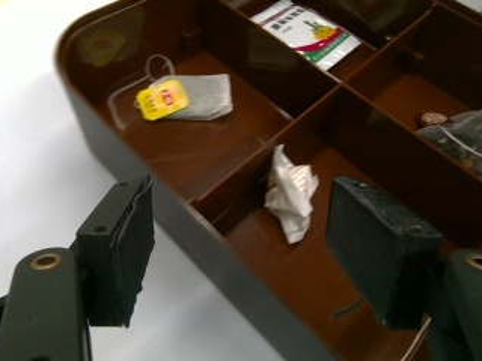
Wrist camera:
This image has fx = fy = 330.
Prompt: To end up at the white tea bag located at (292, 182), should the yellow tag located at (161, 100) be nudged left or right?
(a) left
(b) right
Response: b

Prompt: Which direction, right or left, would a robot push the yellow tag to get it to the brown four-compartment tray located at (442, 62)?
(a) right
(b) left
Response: a

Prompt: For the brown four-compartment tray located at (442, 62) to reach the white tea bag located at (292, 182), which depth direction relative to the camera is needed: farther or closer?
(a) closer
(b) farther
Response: a

